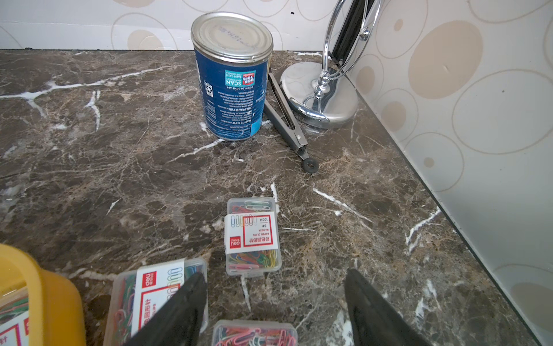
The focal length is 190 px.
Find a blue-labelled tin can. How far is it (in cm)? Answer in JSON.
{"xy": [231, 39], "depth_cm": 19.8}
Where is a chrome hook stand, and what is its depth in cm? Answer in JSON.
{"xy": [321, 95], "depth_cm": 32.9}
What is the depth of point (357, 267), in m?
0.22
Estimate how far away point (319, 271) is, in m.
0.21
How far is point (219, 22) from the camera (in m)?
0.21
